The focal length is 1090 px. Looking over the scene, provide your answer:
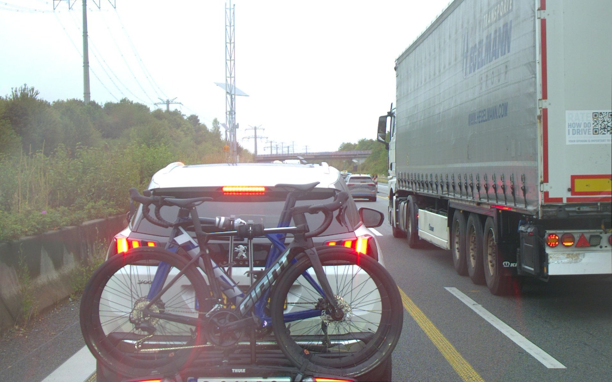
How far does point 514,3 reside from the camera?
1200cm

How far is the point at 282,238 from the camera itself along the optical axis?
571cm

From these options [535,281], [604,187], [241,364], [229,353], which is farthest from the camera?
[535,281]

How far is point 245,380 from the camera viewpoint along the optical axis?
5460mm

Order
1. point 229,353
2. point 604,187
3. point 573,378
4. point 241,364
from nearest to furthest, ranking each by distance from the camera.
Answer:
point 229,353, point 241,364, point 573,378, point 604,187

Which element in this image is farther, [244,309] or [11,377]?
[11,377]

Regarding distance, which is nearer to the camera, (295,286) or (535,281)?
(295,286)

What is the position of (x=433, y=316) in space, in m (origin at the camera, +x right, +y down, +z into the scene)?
(1.39, 1.38, 11.72)

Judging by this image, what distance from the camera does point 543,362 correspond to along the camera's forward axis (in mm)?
8756

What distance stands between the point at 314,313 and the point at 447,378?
247cm

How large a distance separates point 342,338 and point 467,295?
763cm

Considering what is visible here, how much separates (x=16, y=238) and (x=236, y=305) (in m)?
5.51

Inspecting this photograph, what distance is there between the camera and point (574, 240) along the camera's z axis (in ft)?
34.4

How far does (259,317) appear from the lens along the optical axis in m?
5.70

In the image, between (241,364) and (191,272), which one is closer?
(191,272)

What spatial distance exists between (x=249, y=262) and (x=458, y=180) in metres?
10.2

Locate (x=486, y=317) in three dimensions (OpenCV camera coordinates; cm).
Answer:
(191, 136, 1145)

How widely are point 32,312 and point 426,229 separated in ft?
38.4

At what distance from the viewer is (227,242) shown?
227 inches

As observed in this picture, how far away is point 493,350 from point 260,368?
395 cm

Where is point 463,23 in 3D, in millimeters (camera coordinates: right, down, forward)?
(2237, -2274, 15288)

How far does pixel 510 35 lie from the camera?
12096mm

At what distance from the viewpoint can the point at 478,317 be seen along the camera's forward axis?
1148 centimetres
